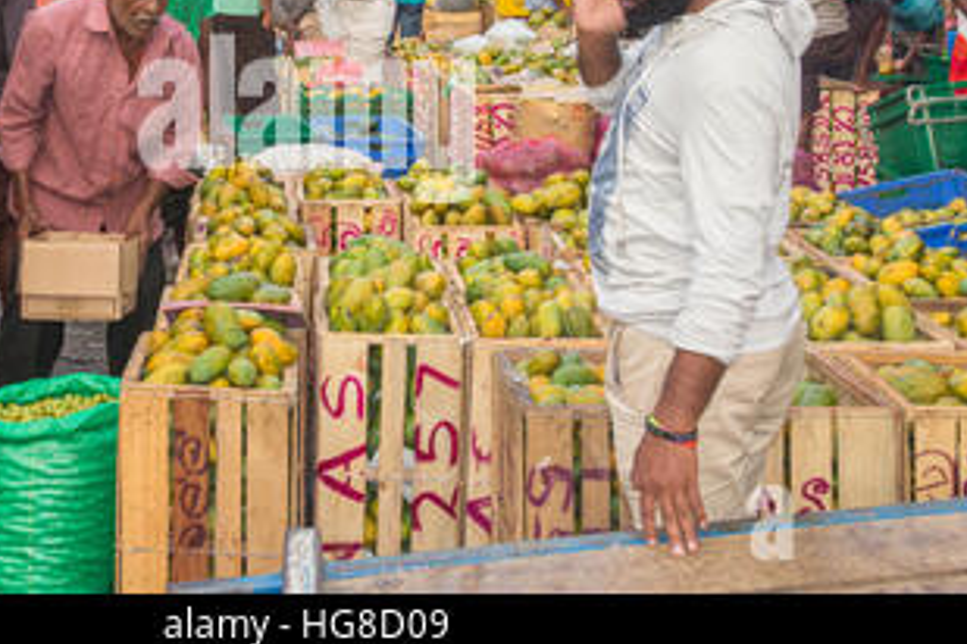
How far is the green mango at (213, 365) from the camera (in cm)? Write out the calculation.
Edges: (188, 379), (233, 352)
Physical span ≈ 13.3 cm
Span in the image = sqrt((233 - 188)^2 + (379 - 352)^2) = 52 px
Focal length ≈ 1340 px
Distance = focal length * physical span / span in the image = 1340 * 13.3 / 52 = 342.7 cm
